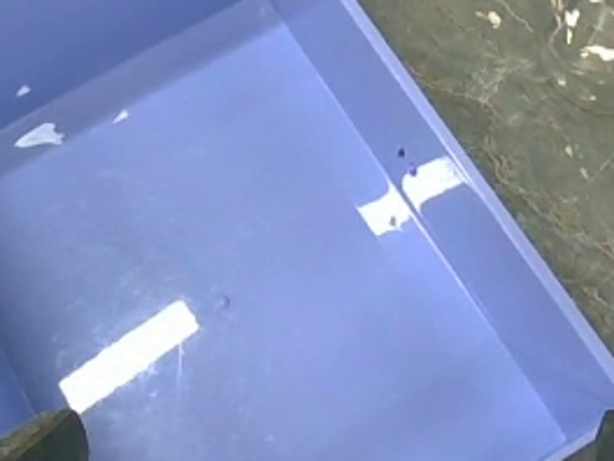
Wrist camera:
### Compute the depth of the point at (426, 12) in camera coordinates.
378 mm

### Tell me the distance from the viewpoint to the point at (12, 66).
338 mm

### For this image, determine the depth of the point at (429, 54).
372 mm

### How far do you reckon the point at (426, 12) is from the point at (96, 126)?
140 mm

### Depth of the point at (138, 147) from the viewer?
361 mm

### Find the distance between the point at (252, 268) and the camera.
340 mm

